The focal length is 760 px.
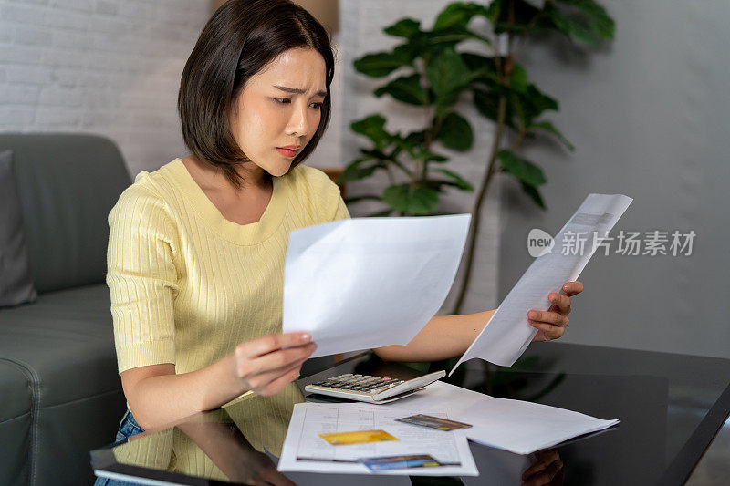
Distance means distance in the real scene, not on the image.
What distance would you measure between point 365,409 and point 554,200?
2694 mm

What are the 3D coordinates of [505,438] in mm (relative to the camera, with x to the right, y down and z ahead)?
(166, 230, 891)

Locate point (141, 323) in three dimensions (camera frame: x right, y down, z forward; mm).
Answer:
(-307, 110, 1040)

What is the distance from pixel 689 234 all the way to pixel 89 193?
2.39 meters

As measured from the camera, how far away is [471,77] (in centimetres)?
323

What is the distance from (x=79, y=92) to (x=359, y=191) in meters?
1.61

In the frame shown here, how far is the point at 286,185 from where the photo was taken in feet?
4.64

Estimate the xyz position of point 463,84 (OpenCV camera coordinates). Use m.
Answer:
(0.42, -0.68, 3.26)

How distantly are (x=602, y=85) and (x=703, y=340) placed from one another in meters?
1.18

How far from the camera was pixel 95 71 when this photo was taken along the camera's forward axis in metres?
2.84

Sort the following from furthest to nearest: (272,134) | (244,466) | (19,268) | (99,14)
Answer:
1. (99,14)
2. (19,268)
3. (272,134)
4. (244,466)

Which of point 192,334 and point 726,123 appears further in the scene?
point 726,123

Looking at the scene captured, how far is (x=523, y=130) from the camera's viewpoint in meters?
3.36

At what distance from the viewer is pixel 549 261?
1.06m

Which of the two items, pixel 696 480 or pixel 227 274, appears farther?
pixel 696 480

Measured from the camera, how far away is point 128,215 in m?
1.11

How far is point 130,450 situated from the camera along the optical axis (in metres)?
0.83

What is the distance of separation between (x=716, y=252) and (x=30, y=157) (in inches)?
104

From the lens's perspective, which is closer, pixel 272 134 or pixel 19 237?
pixel 272 134

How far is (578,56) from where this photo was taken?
133 inches

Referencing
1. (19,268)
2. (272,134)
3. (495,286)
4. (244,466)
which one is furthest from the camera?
(495,286)

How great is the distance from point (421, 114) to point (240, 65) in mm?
2714

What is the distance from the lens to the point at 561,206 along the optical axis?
3488mm
